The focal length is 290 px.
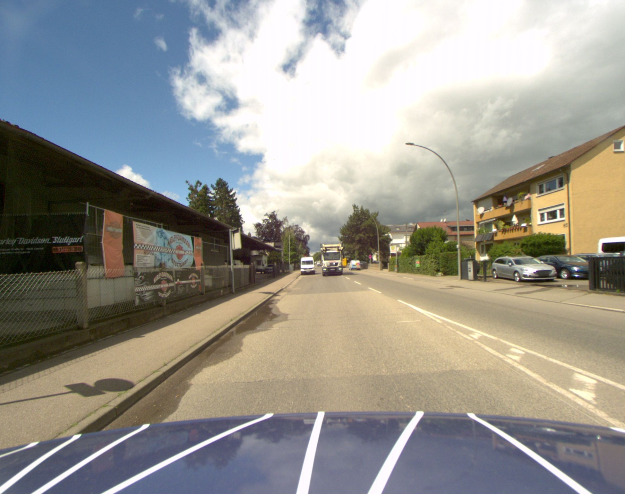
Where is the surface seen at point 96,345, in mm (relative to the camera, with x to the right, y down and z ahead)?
(-4242, 1945, 5770)

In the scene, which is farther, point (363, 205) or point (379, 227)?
point (363, 205)

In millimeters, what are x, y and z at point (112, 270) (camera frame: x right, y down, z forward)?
(-5335, 651, 7962)

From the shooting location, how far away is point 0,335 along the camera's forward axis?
635 cm

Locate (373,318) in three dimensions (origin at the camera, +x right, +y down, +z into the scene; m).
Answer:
(1.81, 2.10, 8.42)

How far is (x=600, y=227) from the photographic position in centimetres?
2443

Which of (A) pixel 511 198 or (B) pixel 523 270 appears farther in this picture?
(A) pixel 511 198

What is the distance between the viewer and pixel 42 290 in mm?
6998

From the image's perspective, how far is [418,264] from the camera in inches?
1147

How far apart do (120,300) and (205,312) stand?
8.27 feet

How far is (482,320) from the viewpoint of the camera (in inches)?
298

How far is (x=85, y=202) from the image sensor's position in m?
12.8

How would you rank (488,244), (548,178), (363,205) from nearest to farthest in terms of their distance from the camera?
(548,178) < (488,244) < (363,205)

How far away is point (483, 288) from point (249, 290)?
13419 millimetres

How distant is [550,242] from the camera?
24355mm

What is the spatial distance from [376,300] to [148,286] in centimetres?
823

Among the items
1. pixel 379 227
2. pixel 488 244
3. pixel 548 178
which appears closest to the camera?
pixel 548 178

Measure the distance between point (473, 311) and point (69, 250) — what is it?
36.1 ft

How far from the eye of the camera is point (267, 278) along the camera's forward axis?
103 ft

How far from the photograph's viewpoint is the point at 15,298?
275 inches

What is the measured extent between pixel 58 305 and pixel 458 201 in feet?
71.3

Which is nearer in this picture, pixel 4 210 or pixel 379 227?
pixel 4 210

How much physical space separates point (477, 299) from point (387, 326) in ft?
21.2
